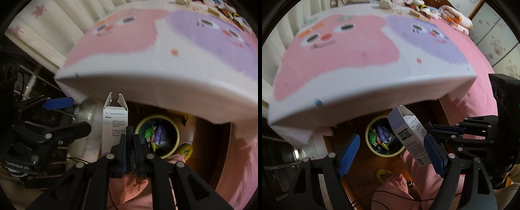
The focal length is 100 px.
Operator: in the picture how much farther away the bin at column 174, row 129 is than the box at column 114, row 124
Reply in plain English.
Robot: I'd say 36.5 cm.
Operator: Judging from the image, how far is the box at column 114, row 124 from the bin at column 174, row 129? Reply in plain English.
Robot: Roughly 45.8 cm in a straight line.
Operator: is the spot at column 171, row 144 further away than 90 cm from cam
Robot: nope
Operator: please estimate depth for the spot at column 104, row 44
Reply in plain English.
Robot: 20.1 cm, roughly.
